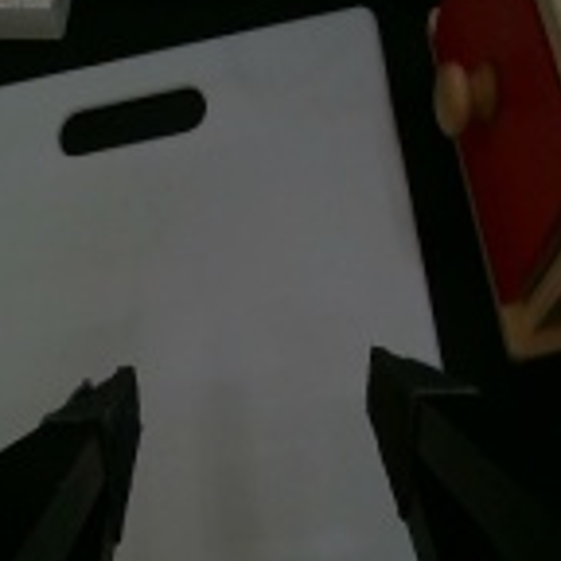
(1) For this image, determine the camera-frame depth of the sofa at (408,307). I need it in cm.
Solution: I don't see a sofa.
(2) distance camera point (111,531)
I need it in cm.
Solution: 11.9 centimetres
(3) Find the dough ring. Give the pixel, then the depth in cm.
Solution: The camera can't see the dough ring from here.
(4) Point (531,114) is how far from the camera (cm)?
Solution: 21.8 centimetres
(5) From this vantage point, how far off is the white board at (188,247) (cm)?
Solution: 28.0 centimetres
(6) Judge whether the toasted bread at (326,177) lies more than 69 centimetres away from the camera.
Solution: I don't see the toasted bread anywhere in the frame.
